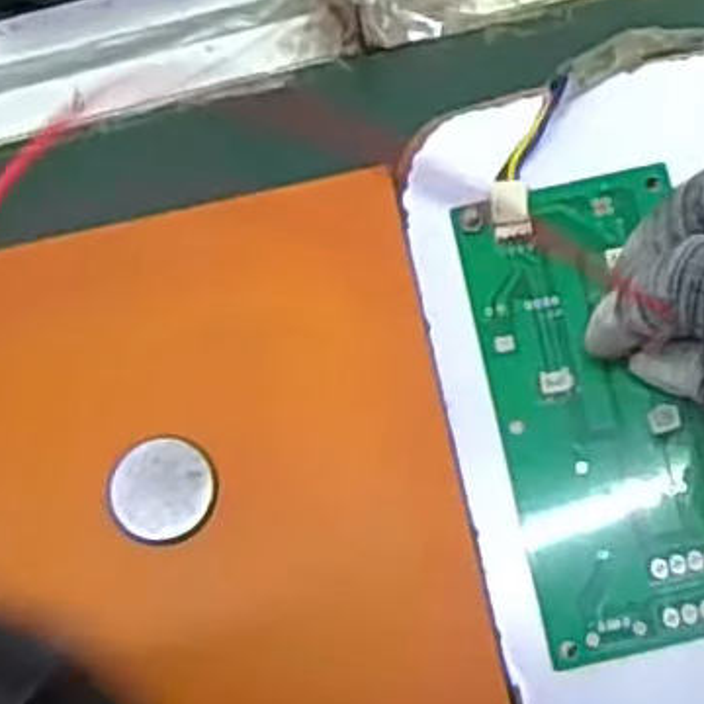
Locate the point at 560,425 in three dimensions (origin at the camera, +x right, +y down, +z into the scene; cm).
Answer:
(5.9, 2.1, 33.6)

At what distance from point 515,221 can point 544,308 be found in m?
0.03

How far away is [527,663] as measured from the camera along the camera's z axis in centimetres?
32.6

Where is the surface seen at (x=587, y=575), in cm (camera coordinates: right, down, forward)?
(6.5, 6.2, 32.8)

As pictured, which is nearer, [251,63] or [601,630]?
[601,630]

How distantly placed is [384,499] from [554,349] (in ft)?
0.21

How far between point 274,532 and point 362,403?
4.3 cm

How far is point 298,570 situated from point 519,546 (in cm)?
6.1

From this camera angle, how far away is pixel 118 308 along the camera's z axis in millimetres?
348

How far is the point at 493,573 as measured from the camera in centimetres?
33.2

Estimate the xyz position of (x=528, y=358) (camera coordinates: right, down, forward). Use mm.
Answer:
(51, 2, 342)

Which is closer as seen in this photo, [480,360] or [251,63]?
[480,360]

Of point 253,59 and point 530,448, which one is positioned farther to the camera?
point 253,59

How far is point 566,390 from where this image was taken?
0.34 meters

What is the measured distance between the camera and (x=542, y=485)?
33.5 cm

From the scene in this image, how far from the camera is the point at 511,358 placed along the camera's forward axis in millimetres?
343

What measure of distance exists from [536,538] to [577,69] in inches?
5.43

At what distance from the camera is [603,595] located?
325 millimetres

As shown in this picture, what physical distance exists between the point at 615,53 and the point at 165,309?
0.498 ft

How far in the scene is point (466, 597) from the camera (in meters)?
0.33

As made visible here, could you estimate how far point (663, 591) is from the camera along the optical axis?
12.67 inches
